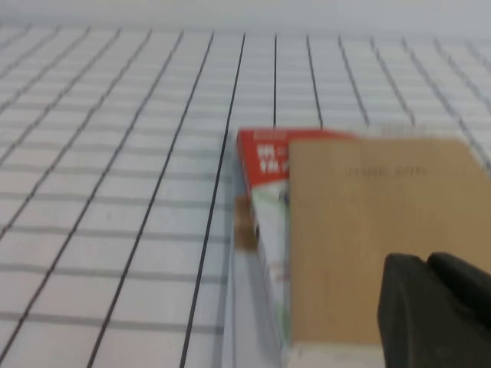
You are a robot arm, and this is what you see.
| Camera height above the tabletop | 22.1 centimetres |
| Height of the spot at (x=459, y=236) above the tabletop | 3.6 centimetres |
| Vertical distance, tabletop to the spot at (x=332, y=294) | 3.4 centimetres |
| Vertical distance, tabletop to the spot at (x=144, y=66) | 0.0 centimetres |
